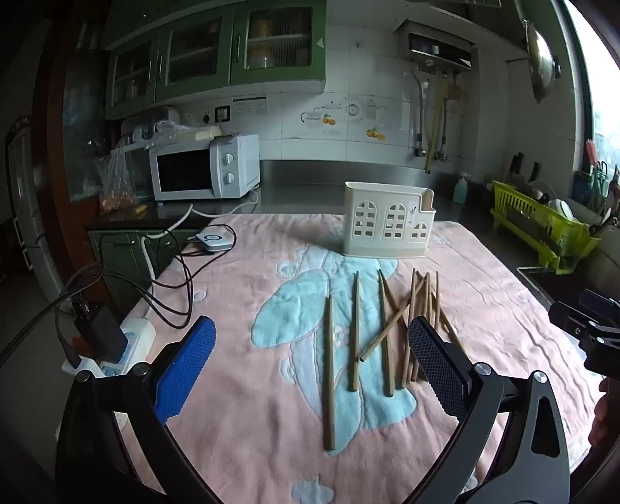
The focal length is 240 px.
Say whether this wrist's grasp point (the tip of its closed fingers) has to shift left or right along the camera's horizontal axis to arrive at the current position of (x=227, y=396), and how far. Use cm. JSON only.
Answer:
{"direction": "left", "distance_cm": 9.3}

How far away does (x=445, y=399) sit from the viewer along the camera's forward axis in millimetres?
64

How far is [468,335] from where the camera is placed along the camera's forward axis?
0.287m

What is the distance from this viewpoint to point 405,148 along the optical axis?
1113mm

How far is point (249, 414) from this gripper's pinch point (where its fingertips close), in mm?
163

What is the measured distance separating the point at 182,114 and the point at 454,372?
1407mm

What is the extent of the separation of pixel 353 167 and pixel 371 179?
0.113 meters

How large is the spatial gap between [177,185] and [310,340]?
0.898 m

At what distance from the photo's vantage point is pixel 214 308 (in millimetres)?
339

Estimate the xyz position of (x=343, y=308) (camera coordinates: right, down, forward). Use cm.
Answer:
(4.6, 8.6, 35.4)

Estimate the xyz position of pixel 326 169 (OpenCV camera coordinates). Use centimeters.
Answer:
(7.0, -41.2, 116.5)

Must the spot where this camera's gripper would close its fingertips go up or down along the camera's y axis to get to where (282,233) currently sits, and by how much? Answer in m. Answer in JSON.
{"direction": "up", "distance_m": 0.079}

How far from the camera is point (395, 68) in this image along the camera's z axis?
90.4 centimetres

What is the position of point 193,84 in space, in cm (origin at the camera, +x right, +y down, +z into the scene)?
(-48.1, -67.2, 70.1)

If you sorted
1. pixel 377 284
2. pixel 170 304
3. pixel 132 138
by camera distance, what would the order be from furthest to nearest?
pixel 132 138, pixel 377 284, pixel 170 304

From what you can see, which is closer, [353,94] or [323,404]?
[323,404]

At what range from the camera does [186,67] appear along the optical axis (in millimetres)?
668

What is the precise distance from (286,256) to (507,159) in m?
1.291

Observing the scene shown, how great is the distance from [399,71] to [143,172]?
1.402 meters

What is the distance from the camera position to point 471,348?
0.870ft

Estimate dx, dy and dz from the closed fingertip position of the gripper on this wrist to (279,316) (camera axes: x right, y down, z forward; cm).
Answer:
(-4.7, 6.0, 20.4)

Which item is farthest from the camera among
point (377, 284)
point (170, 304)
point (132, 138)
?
point (132, 138)

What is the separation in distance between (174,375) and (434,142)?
1362 mm

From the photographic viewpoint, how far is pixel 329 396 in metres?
0.223

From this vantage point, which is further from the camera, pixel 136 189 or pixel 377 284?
pixel 136 189

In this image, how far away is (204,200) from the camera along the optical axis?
2.977 feet

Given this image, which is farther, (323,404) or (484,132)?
(484,132)
